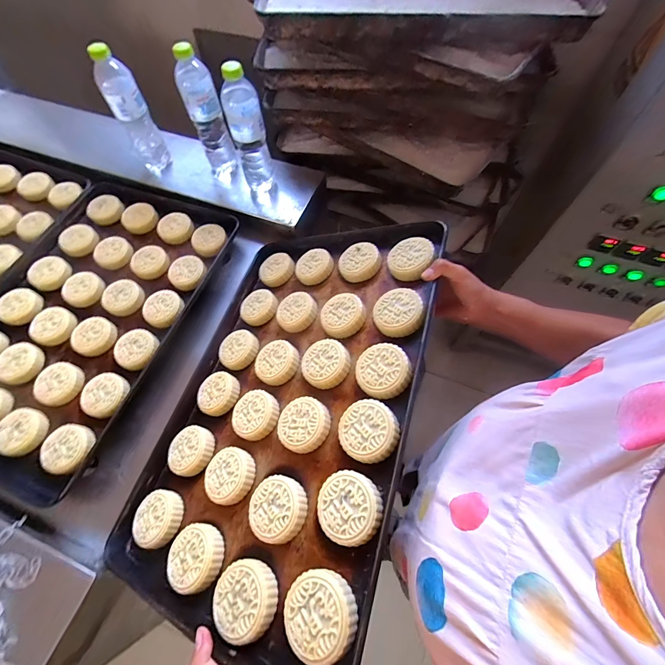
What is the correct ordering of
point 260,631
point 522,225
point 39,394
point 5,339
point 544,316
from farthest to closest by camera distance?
point 522,225
point 5,339
point 39,394
point 544,316
point 260,631

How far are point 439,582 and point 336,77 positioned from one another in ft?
2.673

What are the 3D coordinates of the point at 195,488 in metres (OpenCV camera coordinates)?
(-0.205, 0.232, 0.485)

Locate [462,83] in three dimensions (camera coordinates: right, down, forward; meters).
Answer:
(0.236, -0.452, 0.591)

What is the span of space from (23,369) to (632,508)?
2.702ft

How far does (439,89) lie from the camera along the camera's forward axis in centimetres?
63.2

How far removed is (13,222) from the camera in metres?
0.740

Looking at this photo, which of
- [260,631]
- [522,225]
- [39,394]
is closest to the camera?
[260,631]

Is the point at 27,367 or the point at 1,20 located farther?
the point at 1,20

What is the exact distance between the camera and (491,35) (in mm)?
573

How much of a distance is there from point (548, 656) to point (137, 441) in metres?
0.598

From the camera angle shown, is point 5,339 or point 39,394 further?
point 5,339

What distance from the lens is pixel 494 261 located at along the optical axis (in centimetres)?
119.5

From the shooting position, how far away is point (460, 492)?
30.7cm

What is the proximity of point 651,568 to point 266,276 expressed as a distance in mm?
606

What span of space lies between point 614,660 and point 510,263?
4.017 ft

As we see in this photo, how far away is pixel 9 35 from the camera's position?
129.9cm

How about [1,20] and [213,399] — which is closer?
[213,399]

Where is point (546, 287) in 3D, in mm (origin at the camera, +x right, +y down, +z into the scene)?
(644, -135, 979)

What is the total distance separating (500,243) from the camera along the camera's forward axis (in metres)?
1.128

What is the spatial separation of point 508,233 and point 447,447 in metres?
0.972

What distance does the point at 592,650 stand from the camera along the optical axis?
0.551 ft

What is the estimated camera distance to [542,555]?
218 millimetres
